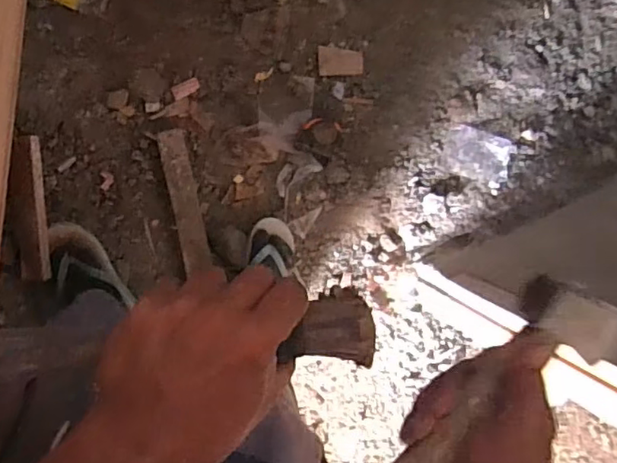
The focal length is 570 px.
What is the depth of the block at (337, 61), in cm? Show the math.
Edge pixels: (317, 61), (363, 61)
Physical span ≈ 10.0 cm
Span in the image = 363 − 317 = 46 px
Depth = focal length × physical span ÷ span in the image = 570 × 10.0 ÷ 46 = 123.9 cm
